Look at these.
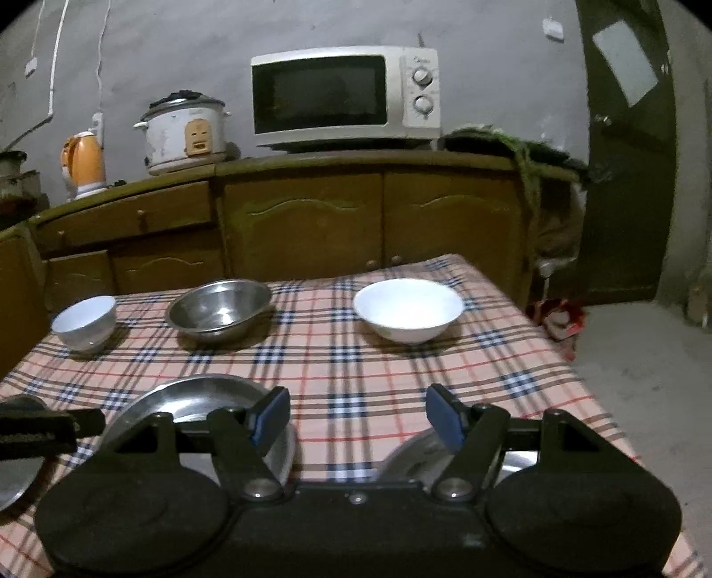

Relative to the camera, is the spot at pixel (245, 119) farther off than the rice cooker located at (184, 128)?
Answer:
Yes.
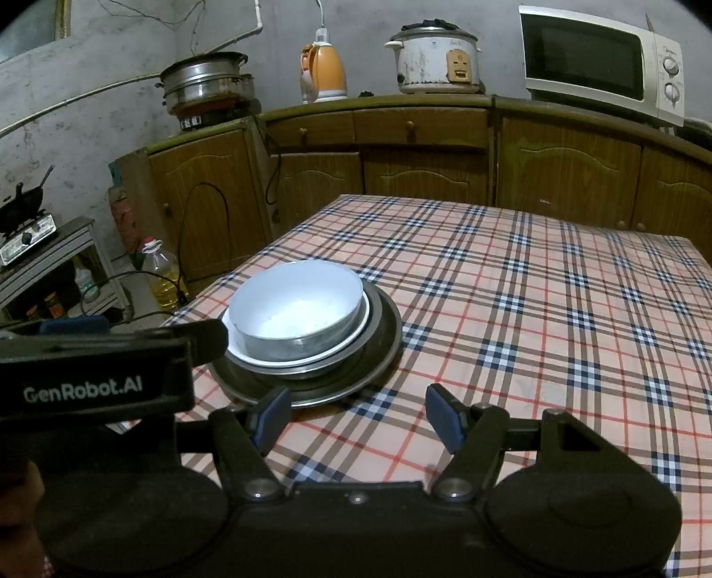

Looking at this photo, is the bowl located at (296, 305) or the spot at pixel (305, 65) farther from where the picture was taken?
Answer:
spot at pixel (305, 65)
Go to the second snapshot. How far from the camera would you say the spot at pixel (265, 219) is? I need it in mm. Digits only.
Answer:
1185
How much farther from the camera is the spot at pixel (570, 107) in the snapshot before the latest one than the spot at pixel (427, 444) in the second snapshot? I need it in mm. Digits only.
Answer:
719
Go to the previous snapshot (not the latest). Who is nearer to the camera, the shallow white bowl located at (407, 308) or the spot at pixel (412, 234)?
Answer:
shallow white bowl located at (407, 308)
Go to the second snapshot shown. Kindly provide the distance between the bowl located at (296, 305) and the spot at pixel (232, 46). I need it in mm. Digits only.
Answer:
1858
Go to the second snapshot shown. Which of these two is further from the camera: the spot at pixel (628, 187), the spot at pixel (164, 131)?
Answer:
spot at pixel (164, 131)
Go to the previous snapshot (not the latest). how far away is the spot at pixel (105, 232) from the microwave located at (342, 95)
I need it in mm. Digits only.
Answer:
717
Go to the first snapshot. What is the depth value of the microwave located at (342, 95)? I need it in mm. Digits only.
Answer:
664
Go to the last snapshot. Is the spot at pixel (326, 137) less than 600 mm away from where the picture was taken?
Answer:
No.
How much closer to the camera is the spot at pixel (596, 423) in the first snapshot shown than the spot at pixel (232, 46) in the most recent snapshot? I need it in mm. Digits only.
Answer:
1037
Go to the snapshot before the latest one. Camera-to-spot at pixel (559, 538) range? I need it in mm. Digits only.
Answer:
37
